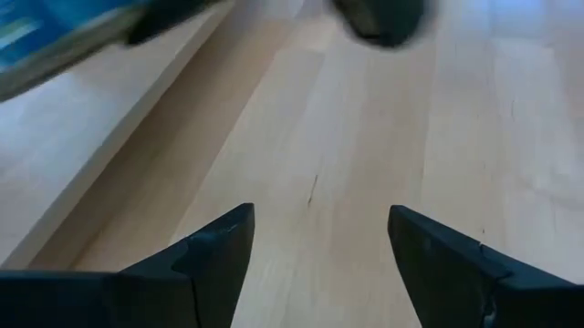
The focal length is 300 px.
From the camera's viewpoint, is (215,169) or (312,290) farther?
(215,169)

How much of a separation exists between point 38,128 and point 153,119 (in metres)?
0.07

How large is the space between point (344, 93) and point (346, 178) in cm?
8.0

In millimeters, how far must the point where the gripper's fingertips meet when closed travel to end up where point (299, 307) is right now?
72

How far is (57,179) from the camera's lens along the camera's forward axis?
6.13 inches

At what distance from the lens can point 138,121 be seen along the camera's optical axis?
18.8 centimetres

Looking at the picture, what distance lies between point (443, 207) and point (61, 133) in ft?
0.77

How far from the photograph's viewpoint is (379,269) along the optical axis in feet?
0.53

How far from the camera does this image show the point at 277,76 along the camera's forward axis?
257 millimetres

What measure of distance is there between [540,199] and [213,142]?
219mm

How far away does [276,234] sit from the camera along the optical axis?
17.8 cm

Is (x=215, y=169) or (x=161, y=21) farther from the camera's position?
(x=215, y=169)

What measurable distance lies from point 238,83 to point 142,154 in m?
0.10

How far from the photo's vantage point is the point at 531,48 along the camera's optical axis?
25.4 cm

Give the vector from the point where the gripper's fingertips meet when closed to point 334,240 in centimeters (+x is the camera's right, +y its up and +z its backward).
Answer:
(1.3, -2.5, -6.4)

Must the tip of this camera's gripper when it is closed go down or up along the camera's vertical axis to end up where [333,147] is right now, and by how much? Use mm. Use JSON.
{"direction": "up", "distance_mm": 33}

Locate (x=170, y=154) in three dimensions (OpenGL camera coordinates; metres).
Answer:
(-0.092, 0.009, -0.218)

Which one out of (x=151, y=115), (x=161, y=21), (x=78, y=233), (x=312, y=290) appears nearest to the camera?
(x=161, y=21)

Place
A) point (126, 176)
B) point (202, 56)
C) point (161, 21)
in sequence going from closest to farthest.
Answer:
point (161, 21) < point (126, 176) < point (202, 56)

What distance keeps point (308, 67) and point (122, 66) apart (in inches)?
5.72

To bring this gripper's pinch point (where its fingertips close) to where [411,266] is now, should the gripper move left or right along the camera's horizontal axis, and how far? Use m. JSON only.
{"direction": "right", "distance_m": 0.025}

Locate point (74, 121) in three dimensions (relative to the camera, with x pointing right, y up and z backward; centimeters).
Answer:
(-13.5, 2.8, -17.9)

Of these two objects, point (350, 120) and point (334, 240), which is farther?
point (350, 120)

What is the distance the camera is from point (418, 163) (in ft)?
0.65

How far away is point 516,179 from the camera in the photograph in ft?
0.61

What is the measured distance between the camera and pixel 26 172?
0.16m

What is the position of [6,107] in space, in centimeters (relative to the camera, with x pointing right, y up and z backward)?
(-18.7, 3.9, -19.1)
